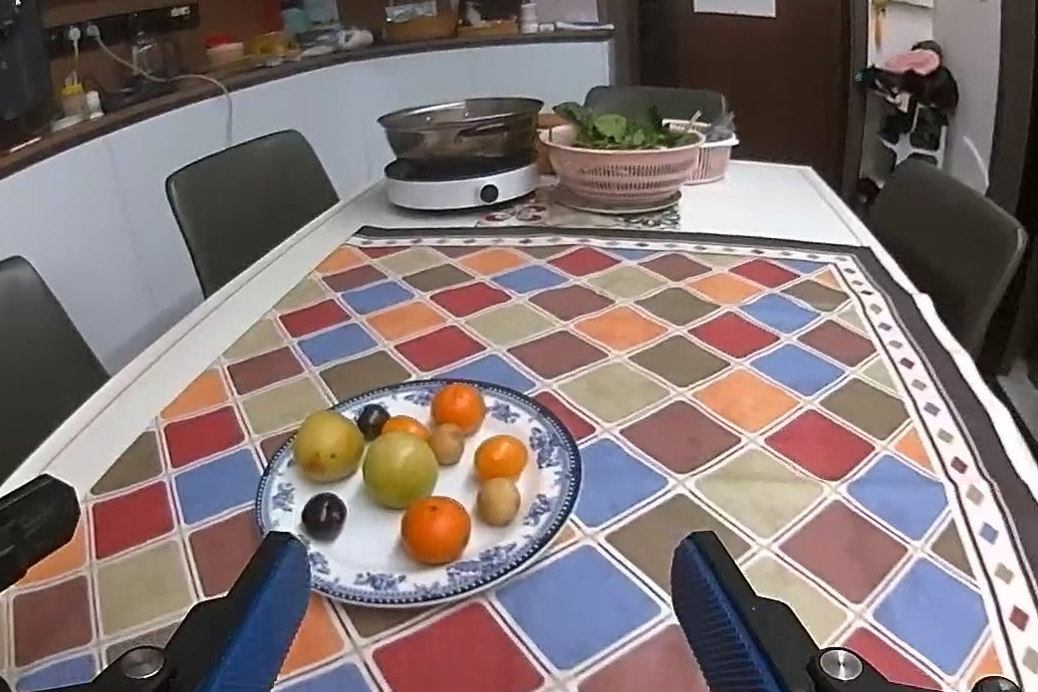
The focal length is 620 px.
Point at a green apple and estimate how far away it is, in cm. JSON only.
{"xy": [399, 469], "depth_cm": 37.3}
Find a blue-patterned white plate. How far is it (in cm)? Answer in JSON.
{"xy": [542, 534], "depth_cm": 34.4}
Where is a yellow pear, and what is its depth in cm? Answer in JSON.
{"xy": [330, 446], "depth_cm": 39.2}
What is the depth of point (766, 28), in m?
1.919
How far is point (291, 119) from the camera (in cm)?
161.2
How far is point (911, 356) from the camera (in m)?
0.486
